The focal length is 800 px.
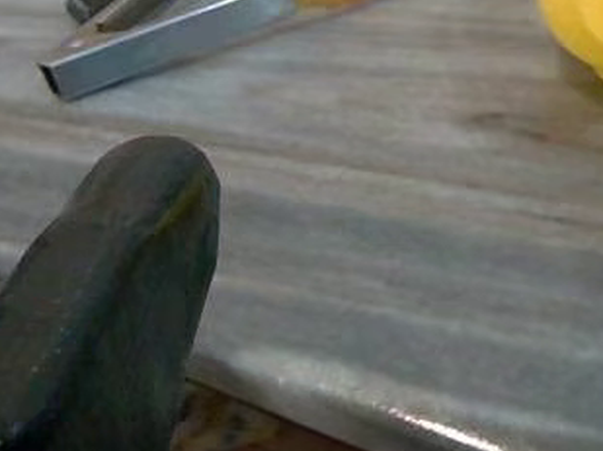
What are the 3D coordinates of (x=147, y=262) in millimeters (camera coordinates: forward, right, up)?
(78, -14, -3)

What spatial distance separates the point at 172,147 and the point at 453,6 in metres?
0.28

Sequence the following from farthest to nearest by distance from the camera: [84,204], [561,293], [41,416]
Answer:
[561,293]
[84,204]
[41,416]

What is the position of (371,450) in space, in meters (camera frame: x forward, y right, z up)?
(0.196, 0.018, -0.054)

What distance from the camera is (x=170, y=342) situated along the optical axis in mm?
87

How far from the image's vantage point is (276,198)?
0.855ft

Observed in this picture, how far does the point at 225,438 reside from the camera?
3.576ft

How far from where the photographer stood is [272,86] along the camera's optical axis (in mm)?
316

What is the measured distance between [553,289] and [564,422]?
0.04 m

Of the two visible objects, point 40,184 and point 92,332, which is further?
point 40,184

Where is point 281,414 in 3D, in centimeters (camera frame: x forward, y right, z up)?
(20.7, -0.4, -4.7)

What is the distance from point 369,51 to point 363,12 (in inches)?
1.56

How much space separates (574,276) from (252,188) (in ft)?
0.36

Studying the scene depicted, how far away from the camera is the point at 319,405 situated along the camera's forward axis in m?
0.20

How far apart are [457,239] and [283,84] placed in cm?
11.6

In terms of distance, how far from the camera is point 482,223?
0.23 meters

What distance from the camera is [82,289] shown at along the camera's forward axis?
0.232 ft

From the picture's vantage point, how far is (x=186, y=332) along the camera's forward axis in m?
0.09

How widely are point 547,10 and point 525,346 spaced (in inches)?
4.93

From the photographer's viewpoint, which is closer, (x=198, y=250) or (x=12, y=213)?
(x=198, y=250)

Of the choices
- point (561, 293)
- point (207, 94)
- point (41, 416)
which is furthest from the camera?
point (207, 94)

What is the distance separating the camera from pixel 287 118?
29.6 cm

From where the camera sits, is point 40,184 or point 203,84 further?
point 203,84
